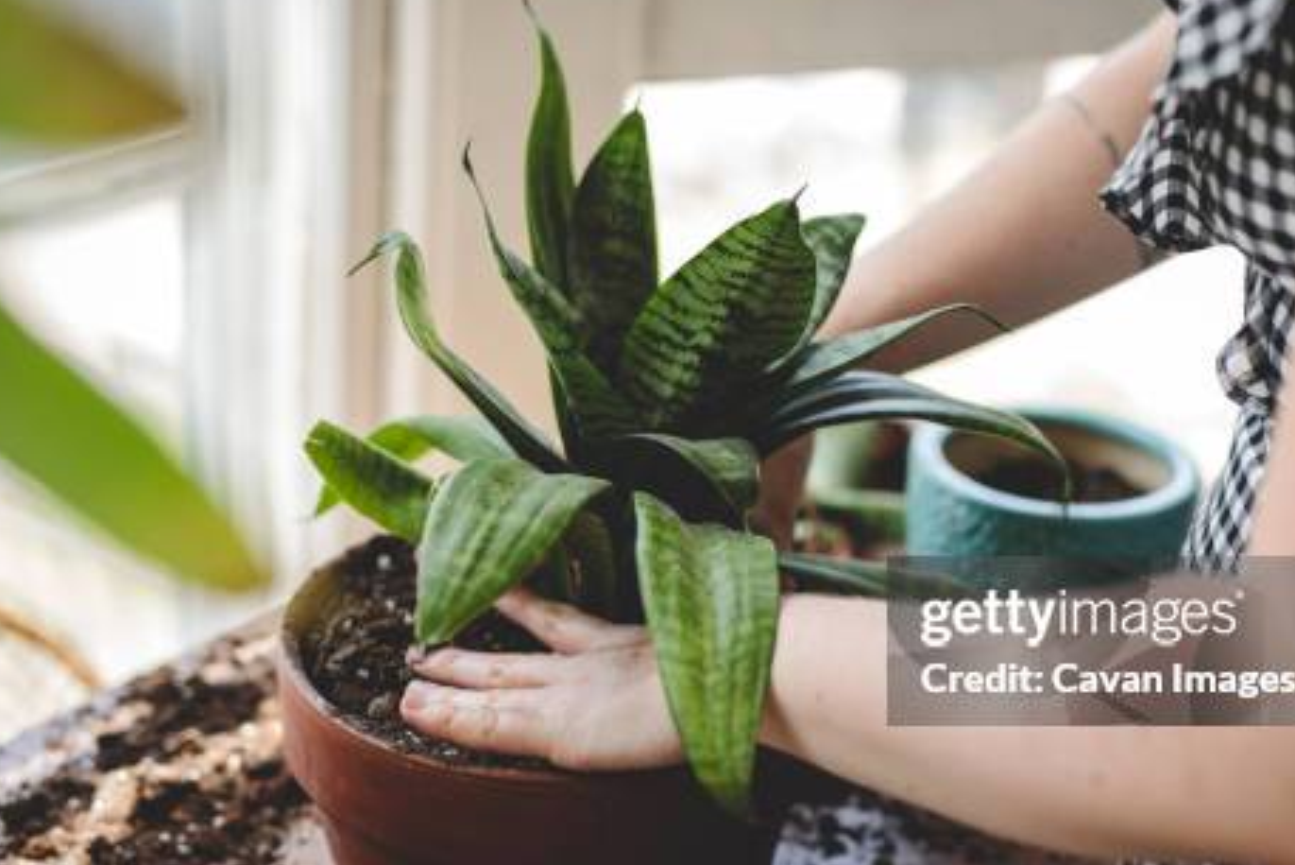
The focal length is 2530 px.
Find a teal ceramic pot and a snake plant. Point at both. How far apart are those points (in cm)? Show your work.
Teal ceramic pot: at (1044, 520), depth ~ 116.7 cm
Snake plant: at (636, 426), depth ~ 99.6 cm
Offset across the image ~ 18.7 cm
Depth offset = 116.7 - 99.6 = 17.1 cm
Total distance = sqrt(offset across the image**2 + depth offset**2) = sqrt(18.7**2 + 17.1**2) = 25.3 cm
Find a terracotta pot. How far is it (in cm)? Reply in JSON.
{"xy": [517, 852], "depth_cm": 95.3}
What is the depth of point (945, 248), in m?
1.10
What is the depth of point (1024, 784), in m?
0.88
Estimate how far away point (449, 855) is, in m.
0.96
